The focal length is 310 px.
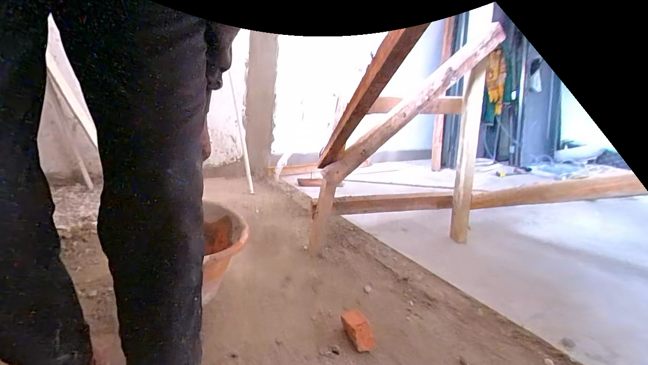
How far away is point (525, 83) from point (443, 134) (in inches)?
31.22

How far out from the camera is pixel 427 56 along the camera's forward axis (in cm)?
91.6

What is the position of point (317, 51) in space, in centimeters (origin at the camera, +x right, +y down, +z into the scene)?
(-5.7, -108.8, 254.3)

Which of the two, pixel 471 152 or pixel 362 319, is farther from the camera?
pixel 471 152

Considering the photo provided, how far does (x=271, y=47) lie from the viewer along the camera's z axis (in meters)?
1.630

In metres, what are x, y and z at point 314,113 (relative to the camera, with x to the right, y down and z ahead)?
(-0.082, -0.567, 2.530)

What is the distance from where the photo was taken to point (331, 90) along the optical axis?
2.595 metres

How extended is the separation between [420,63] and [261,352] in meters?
0.878

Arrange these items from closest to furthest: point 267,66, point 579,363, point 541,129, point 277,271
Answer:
point 579,363
point 277,271
point 267,66
point 541,129

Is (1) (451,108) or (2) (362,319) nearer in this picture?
(2) (362,319)

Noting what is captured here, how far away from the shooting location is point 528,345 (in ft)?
2.512

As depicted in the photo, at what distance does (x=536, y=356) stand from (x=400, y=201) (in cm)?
61.4

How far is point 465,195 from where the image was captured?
1.141 m

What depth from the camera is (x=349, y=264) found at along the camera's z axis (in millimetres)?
1046

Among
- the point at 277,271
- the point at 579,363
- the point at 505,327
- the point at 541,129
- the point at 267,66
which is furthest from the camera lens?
the point at 541,129

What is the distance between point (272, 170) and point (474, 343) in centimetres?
126.4

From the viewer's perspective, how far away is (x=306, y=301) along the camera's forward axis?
2.825 ft

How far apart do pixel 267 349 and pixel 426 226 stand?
865 mm

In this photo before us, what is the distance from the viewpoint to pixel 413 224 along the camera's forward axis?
1347 mm

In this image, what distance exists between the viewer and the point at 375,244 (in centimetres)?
112.6

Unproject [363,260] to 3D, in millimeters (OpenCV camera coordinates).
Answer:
(136, 269, 1064)

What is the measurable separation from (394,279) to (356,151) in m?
0.420

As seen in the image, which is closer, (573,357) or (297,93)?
(573,357)
